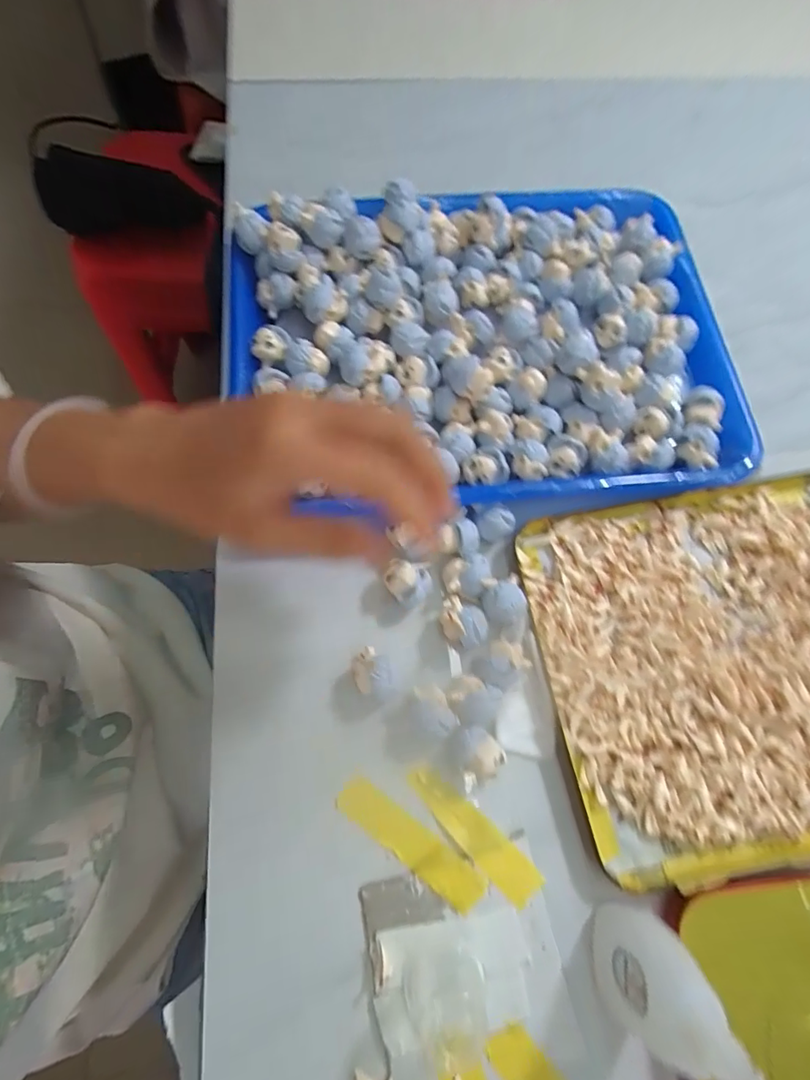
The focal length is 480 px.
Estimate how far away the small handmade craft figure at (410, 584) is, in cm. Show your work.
Edges: (406, 560), (406, 610)
Actual size ≈ 2.9 cm
Size in pixels = 610 - 560 = 50 px
Depth = focal length · actual size / size in pixels = 480 · 2.9 / 50 = 27.8 cm
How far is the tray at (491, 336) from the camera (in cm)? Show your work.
Edges: (226, 370), (734, 363)
Actual size ≈ 34.0 cm
Size in pixels = √((734 - 226)² + (370 - 363)²) = 508 px
Depth = focal length · actual size / size in pixels = 480 · 34.0 / 508 = 32.1 cm
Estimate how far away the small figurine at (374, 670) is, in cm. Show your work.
Edges: (371, 646), (371, 698)
Actual size ≈ 2.8 cm
Size in pixels = 698 - 646 = 52 px
Depth = focal length · actual size / size in pixels = 480 · 2.8 / 52 = 25.8 cm
